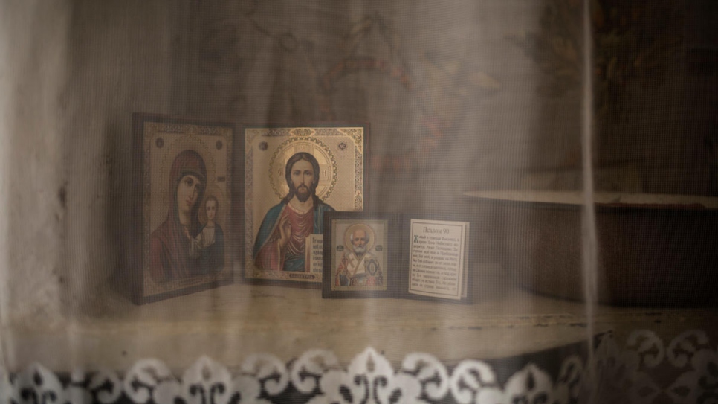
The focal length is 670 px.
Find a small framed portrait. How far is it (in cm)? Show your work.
Location: (182, 206)
Edge pixels: (179, 294), (185, 120)
Size in pixels = sqrt((185 - 179)^2 + (294 - 120)^2) = 174 px
True size ≈ 14.0 cm
Distance = focal length * true size / size in pixels = 670 * 14.0 / 174 = 53.9 cm
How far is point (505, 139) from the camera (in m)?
0.512
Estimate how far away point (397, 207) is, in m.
0.529
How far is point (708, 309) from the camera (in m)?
0.523
